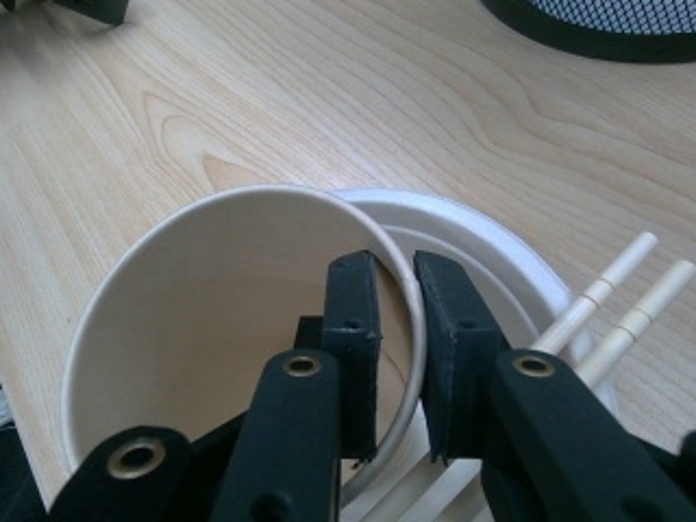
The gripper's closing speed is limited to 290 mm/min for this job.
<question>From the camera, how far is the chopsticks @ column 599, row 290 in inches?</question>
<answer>4.6 in.</answer>
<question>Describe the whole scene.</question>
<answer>A black gripper reaches in from the bottom, with one jaw inside a pale cup and the other outside its rim. Behind the cup is a round white dish, with pale sticks lying across it to the right. They are on a light wood-grain surface, and part of a black mesh object shows at the top right.</answer>
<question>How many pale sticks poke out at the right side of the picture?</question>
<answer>There are two pale sticks.</answer>
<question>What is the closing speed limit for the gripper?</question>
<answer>290 mm/min</answer>
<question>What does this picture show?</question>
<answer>A black gripper has its jaws on either side of the rim of an open, pale cup on a wood-grain table.</answer>
